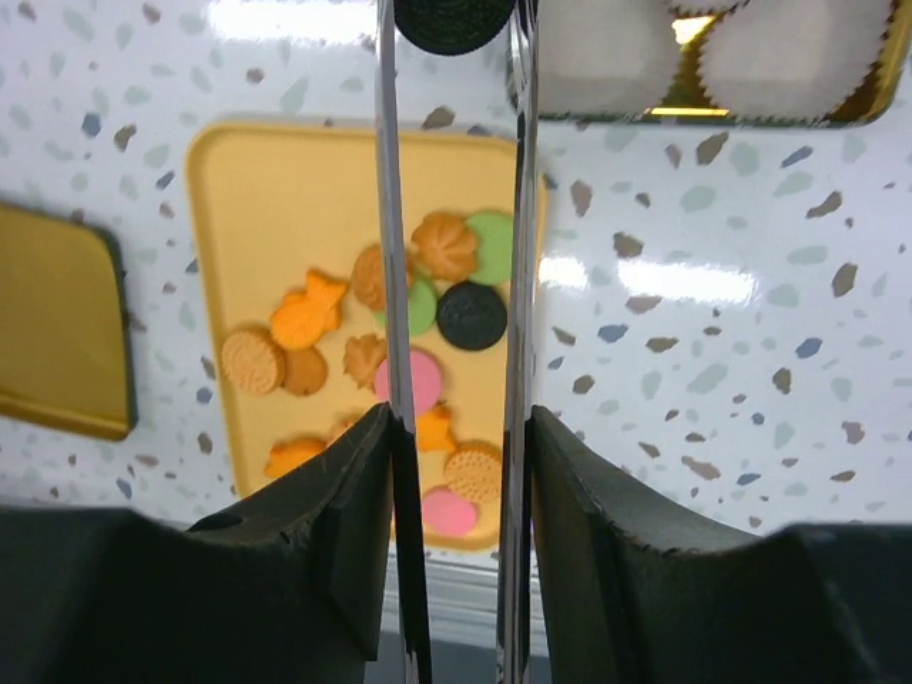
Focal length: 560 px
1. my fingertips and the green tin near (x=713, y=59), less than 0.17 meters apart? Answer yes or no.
no
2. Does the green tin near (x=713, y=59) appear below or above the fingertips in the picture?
above
